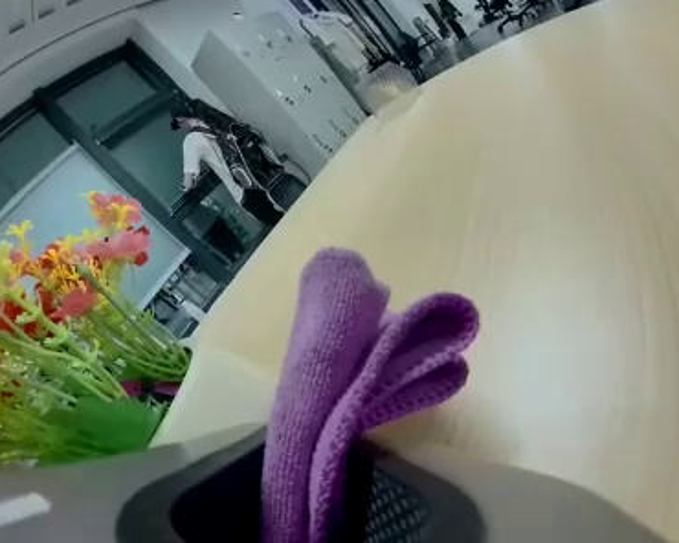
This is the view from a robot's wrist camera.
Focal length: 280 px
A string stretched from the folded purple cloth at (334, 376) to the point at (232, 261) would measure 248.4 cm.
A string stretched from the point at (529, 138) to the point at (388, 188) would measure 18.8 cm.
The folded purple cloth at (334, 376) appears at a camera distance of 7.2 cm.
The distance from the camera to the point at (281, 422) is 6.7 cm.
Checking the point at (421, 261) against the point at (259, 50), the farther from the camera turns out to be the point at (259, 50).
